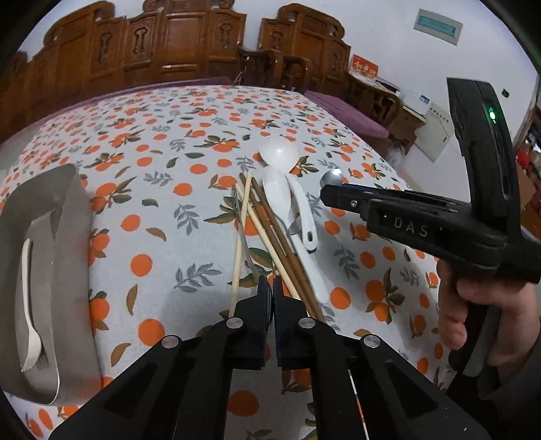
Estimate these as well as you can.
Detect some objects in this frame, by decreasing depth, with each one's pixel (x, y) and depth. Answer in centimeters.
wooden cabinet: [402, 130]; 120.1 cm
red box: [360, 65]; 112.4 cm
purple seat cushion: [359, 123]; 86.3 cm
white spoon: [278, 152]; 26.4 cm
white spoon: [276, 188]; 22.4 cm
wooden chopstick: [263, 236]; 19.4 cm
wooden chopstick: [300, 275]; 17.6 cm
wooden chopstick: [314, 311]; 15.9 cm
wooden chopstick: [234, 296]; 15.3 cm

